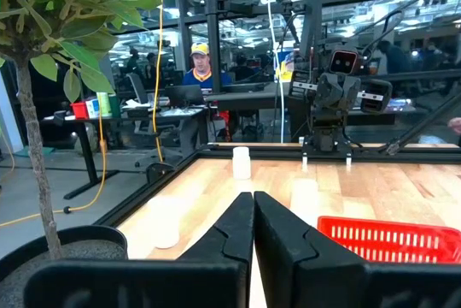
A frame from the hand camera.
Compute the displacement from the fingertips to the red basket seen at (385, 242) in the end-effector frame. 0.188 m to the right, 0.156 m down and 0.182 m forward in the hand's frame.
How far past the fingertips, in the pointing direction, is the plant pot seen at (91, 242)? 0.143 m.
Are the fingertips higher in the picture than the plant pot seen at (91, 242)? Yes.
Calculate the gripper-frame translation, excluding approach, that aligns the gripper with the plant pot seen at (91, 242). It needs 0.147 m to the left and 0.127 m down.
